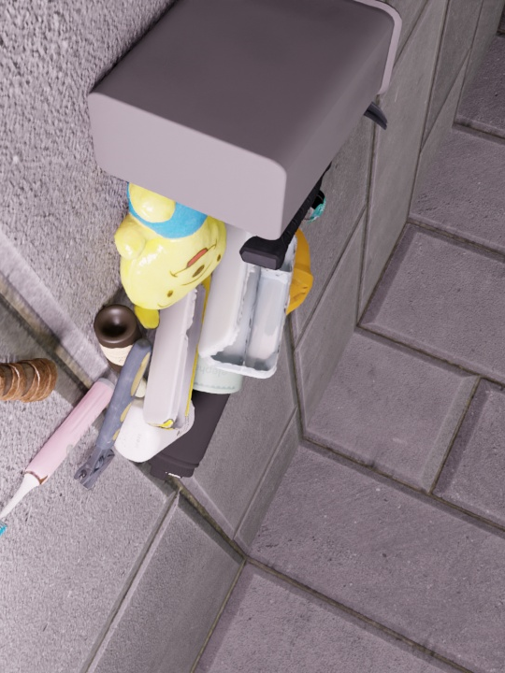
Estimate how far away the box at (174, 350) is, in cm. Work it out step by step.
Edges: (194, 288), (171, 428)
True span parallel to the image plane: about 16.7 cm
Span in the image = sqrt((194 - 171)^2 + (428 - 288)^2) = 142 px
Focal length: about 860 px
Depth = focal length * true span / span in the image = 860 * 16.7 / 142 = 101.1 cm
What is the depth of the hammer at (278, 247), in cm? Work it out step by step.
Edges: (386, 116), (253, 264)
True span parallel to the image plane: about 23.5 cm
Span in the image = sqrt((386 - 253)^2 + (264 - 116)^2) = 199 px
Depth = focal length * true span / span in the image = 860 * 23.5 / 199 = 101.6 cm
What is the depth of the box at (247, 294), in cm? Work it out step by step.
Edges: (247, 233), (224, 370)
True span parallel to the image plane: about 16.4 cm
Span in the image = sqrt((247 - 224)^2 + (370 - 233)^2) = 139 px
Depth = focal length * true span / span in the image = 860 * 16.4 / 139 = 101.5 cm
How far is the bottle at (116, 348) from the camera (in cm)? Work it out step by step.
Edges: (108, 304), (143, 397)
True span parallel to the image plane: about 11.2 cm
Span in the image = sqrt((143 - 108)^2 + (397 - 304)^2) = 99 px
Depth = focal length * true span / span in the image = 860 * 11.2 / 99 = 97.3 cm
